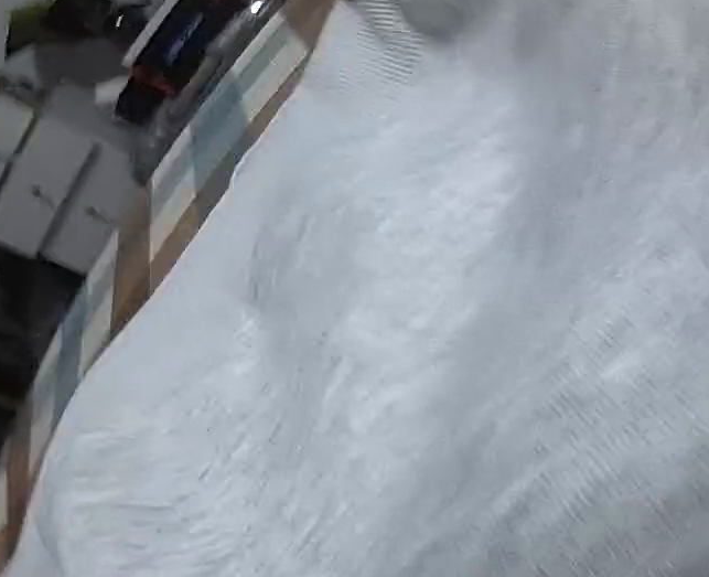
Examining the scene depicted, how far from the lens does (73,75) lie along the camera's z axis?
1545 millimetres

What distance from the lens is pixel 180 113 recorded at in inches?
47.08

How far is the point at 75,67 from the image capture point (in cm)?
154.1

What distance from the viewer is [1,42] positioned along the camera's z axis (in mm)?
1541

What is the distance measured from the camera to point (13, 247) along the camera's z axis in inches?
56.74

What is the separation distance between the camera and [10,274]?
5.113 ft
